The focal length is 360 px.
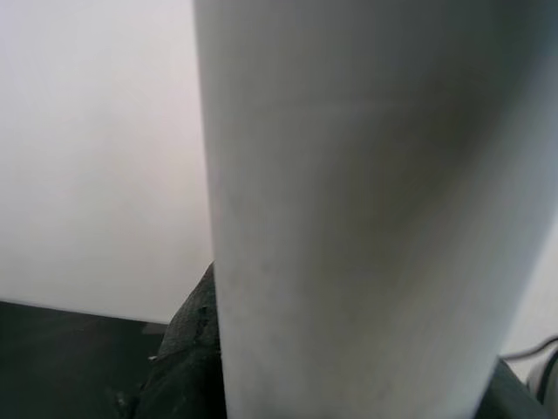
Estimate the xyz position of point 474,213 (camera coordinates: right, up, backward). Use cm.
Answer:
(4.3, 0.0, -7.4)

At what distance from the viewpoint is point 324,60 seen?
0.088 meters

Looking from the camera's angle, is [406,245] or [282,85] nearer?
[406,245]

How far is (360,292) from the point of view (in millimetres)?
64

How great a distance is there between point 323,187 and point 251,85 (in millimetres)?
62

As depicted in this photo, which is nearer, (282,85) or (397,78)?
(397,78)

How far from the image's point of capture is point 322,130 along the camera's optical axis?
8.6cm

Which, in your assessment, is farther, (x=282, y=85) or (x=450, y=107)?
(x=282, y=85)

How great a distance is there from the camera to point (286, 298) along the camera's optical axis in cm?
6.9

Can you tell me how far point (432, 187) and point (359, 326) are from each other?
3.2 centimetres

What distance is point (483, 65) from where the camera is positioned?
7.3 cm

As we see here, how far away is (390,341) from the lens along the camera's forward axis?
62mm

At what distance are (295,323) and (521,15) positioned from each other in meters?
0.079

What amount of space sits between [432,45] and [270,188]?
0.168ft

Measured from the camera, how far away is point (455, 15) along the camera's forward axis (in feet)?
0.234

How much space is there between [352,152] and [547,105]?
2.16 inches

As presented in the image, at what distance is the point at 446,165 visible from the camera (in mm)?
74

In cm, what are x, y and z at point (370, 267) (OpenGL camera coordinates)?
(1.8, -1.1, -6.6)

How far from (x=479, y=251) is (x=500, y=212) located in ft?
0.053

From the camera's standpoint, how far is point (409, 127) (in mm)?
75

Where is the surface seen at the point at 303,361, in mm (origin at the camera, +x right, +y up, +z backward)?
(5, -27, -63)
